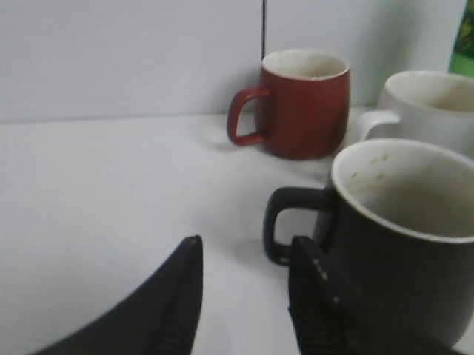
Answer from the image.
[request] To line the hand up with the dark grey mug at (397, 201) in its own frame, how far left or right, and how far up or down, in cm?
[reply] right by 9.5 cm, down by 2.6 cm
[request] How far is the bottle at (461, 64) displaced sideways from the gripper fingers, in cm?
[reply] right by 19.1 cm
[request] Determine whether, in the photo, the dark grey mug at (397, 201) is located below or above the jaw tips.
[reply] above
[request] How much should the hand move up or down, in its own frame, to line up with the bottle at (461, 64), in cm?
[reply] up by 4.3 cm
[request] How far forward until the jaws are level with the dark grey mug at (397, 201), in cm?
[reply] 10.3 cm
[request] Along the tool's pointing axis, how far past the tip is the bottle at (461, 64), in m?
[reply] 0.232 m
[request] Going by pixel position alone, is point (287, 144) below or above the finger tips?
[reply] above
